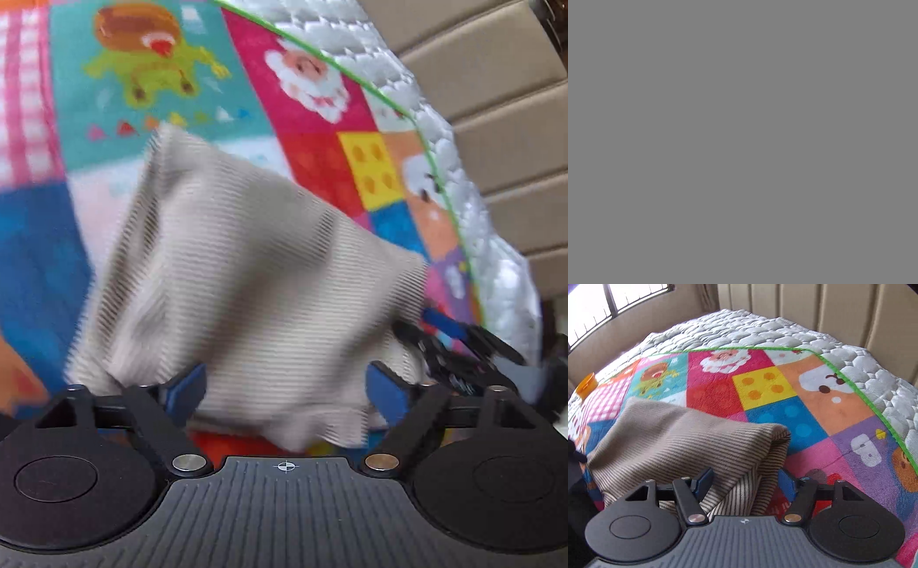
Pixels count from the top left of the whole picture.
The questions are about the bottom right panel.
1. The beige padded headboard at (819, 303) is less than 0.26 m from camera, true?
Nope.
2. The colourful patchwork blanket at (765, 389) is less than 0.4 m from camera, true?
Yep.
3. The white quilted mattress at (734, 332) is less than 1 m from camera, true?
Yep.
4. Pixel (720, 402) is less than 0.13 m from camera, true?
Nope.
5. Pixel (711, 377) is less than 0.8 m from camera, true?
Yep.
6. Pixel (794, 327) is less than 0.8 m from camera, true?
Yep.
